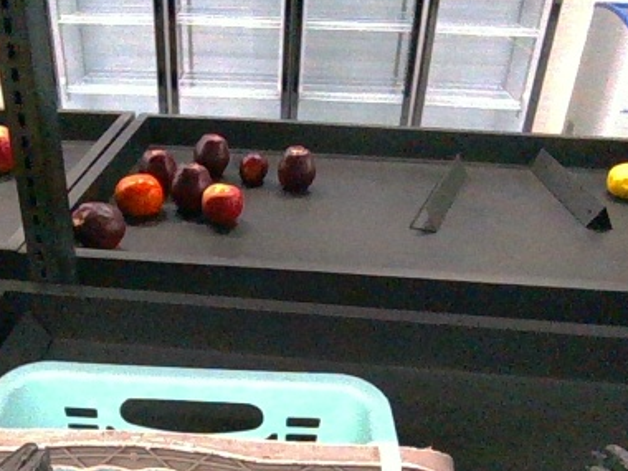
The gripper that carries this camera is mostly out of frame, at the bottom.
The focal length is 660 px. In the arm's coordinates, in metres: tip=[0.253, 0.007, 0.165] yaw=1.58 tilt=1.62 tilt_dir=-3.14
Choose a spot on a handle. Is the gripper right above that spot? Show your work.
Handle: at (142, 460)
Spot straight below the gripper: below the picture
Gap right in the picture ≈ -0.053 m
Gap up in the picture ≈ 0.147 m
Picture right, in the arm's axes = (cos(yaw), sin(yaw)) = (cos(1.58), sin(1.58)) = (-0.009, 1.000)
Picture up, in the arm's axes = (-sin(yaw), cos(yaw)) = (-1.000, -0.009)
Move = gap right × picture right + gap up × picture up = -0.053 × (-0.009, 1.000) + 0.147 × (-1.000, -0.009) = (-0.147, -0.054) m
Target = tip + move = (0.253, 0.007) + (-0.147, -0.054) = (0.106, -0.047) m
Length of the move = √((-0.147)² + (-0.054)²) = 0.157 m
Lined up (within 0.02 m)? 0.157 ≥ 0.02, so no
